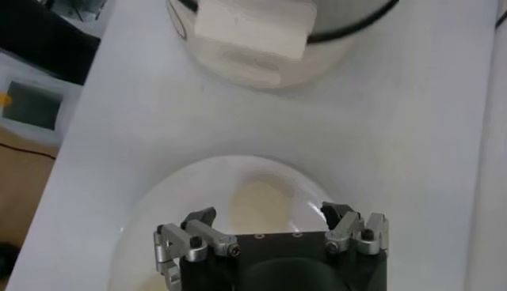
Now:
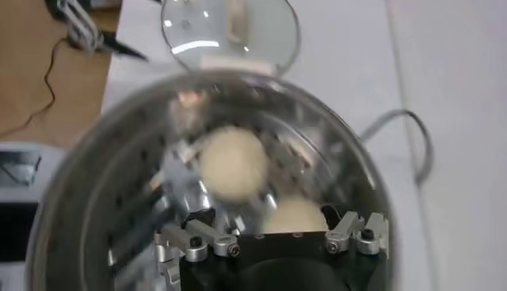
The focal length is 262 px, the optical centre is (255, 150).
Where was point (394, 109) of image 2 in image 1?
out of view
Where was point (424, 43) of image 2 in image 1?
out of view
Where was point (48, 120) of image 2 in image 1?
out of view
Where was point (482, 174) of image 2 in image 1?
out of view
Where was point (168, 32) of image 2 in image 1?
out of view
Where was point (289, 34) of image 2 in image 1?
out of view
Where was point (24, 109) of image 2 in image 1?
out of view
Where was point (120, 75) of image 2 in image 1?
out of view
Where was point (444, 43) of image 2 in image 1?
out of view
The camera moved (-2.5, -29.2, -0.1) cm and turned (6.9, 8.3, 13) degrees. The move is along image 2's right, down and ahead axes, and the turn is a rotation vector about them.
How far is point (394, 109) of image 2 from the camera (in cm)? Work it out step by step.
Match in image 1: out of view, so can't triangulate
Depth by eye ≈ 56.0 cm
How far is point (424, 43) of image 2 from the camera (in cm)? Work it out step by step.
Match in image 1: out of view, so can't triangulate
Depth by eye ≈ 53.1 cm
